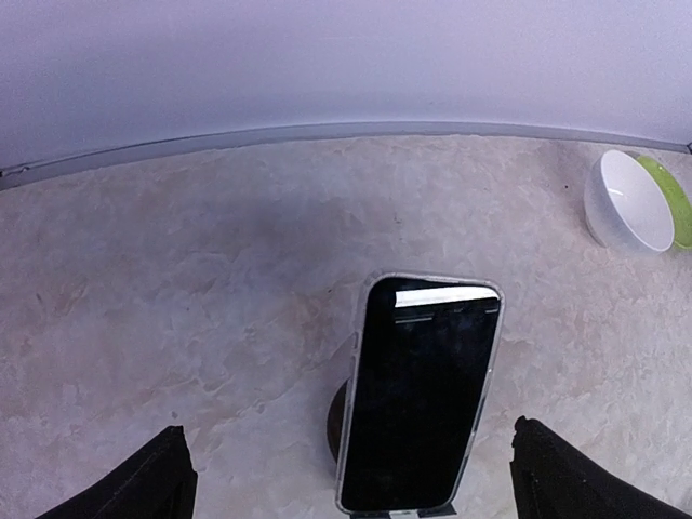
**Measured from the camera, is the spot at pixel <44, 114> farther than the spot at pixel <600, 118>?**
no

**How far is the spot at pixel <42, 90> from me, looking through this camera?**
approx. 8.9 in

**distance from camera to the spot at pixel <304, 504>?**
approx. 8.4 in

**What distance separates the spot at pixel <134, 348> from the camera?**
approx. 9.2 in

**Is the spot at pixel <571, 410> more in the foreground than the spot at pixel <264, 454>?**
no

**distance from the spot at pixel <134, 348> to the spot at pixel <264, 454>?**
approx. 4.5 in

